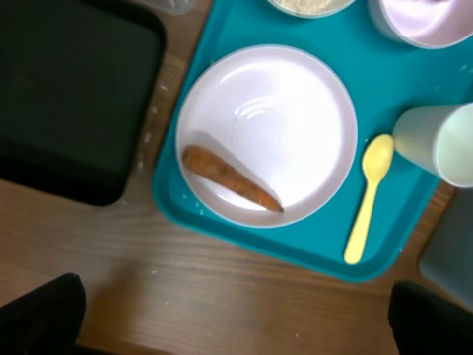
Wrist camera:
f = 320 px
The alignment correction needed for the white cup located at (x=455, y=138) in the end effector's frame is 8.1 inches right and 1.0 inches down.
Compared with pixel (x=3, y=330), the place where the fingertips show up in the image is higher.
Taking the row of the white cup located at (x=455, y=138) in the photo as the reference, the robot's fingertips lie below it.
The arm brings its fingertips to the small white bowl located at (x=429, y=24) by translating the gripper 7.8 inches right, 2.8 inches up and 11.5 inches forward.
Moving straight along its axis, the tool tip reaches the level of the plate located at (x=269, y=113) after 10.3 inches.
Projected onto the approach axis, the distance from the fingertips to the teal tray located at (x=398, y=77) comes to 11.3 inches.
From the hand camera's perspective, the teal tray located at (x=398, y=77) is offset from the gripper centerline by 0.7 inches up.
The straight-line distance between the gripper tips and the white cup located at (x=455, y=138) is 11.7 inches.
